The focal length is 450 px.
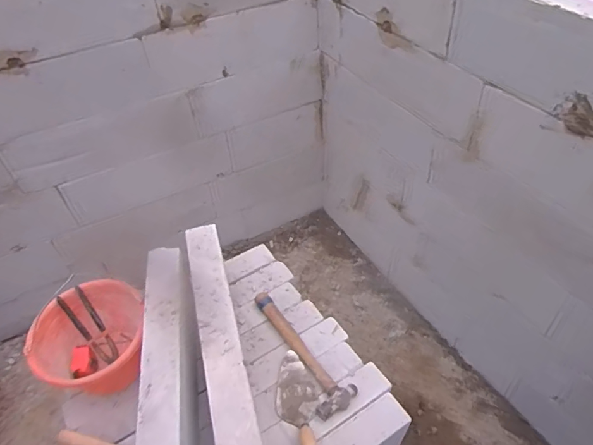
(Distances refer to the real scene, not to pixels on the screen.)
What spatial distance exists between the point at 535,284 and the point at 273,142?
1.028 meters

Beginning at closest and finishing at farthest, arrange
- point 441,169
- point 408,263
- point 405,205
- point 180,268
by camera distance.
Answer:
point 180,268, point 441,169, point 405,205, point 408,263

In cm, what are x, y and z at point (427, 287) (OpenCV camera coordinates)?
(48.1, 24.0, 164.2)

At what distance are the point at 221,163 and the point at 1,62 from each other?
0.738 meters

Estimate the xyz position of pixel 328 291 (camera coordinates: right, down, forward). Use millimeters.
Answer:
(130, 278, 1815)

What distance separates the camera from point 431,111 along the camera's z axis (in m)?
1.229

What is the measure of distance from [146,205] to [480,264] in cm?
114.9

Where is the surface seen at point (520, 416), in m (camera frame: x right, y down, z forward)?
(0.695, 0.603, 1.387)

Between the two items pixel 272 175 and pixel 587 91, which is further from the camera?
pixel 272 175

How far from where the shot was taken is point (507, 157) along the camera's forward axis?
1.074 m

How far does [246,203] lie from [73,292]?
0.951 meters

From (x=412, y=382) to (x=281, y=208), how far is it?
872mm

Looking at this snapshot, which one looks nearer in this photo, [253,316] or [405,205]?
[253,316]

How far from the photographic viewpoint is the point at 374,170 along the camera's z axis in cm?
162.5

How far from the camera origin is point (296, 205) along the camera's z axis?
1.974 m

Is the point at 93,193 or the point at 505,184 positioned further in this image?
the point at 93,193

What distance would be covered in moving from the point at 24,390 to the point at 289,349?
113.8cm

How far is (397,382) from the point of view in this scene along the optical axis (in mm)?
1567

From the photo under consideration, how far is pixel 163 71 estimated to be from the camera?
4.487 feet

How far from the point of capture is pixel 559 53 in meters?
0.835

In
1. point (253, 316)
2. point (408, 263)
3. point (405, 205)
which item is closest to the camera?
point (253, 316)

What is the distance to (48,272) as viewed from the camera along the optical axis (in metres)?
1.591

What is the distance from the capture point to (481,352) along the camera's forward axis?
1479 mm
